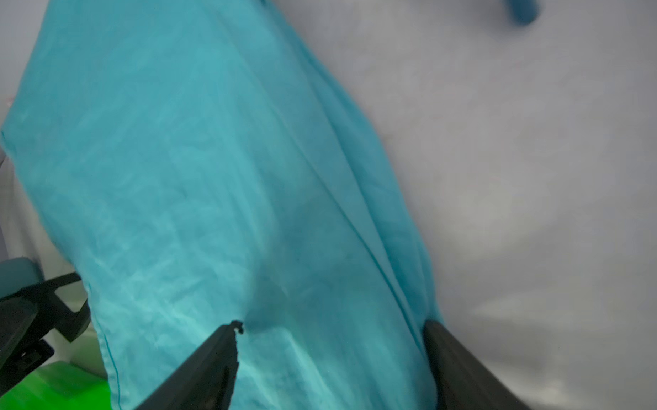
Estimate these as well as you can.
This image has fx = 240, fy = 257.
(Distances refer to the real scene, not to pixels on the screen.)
<question>how far away is the point at x=195, y=248 from the point at x=434, y=69</question>
<answer>12.1 cm</answer>
<question>Compute the norm of the vector from the point at x=599, y=93 to the point at x=550, y=371.</question>
<answer>8.4 cm</answer>
<question>If I'm looking through this camera, how far away is the point at x=65, y=391?</question>
<answer>25.4 cm</answer>
<question>What's the z-distance of the point at x=195, y=248 from the camera?</question>
<answer>10.9 cm</answer>
<question>farther from camera: the point at x=462, y=44 than the point at x=119, y=363?</question>
<answer>no</answer>
<question>Quick check: how far is the point at x=462, y=44 from the point at x=65, y=391?</question>
<answer>43.9 cm</answer>
<question>Would the point at x=434, y=69 be more than 5 cm from the camera in this shot?</question>
<answer>yes</answer>
